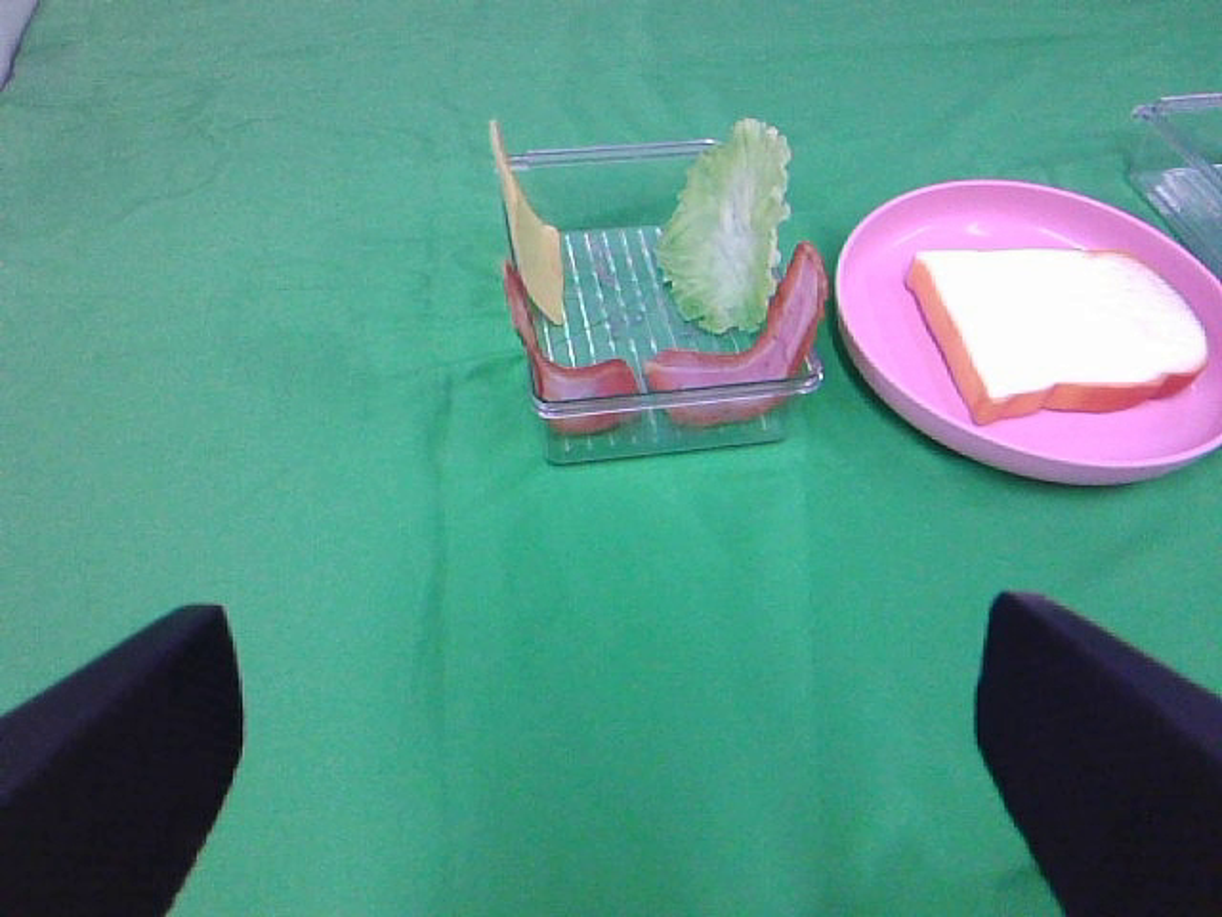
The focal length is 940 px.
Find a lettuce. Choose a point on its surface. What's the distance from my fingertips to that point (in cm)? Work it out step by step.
Where the fingertips would meet: at (606, 664), depth ≈ 12.1 cm
Lettuce: at (718, 256), depth ≈ 49.7 cm
Forward = object depth − fingertip depth = 49.7 − 12.1 = 37.6 cm
Right of the fingertips ≈ 5.9 cm
Down from the fingertips ≈ -11.6 cm
Total distance = √(forward² + right² + down²) = √(37.6² + 5.9² + (-11.6)²) = 39.8 cm
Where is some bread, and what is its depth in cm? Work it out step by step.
Pixel: (1062, 329)
Edge pixels: (933, 337), (1203, 331)
Apparent size = √((1203 − 933)² + (337 − 331)²) = 270 px
Real size ≈ 13.4 cm
Depth = focal length × real size ÷ apparent size = 940 × 13.4 ÷ 270 = 46.7 cm
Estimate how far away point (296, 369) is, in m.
0.481
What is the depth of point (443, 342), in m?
0.497
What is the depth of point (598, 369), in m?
0.439
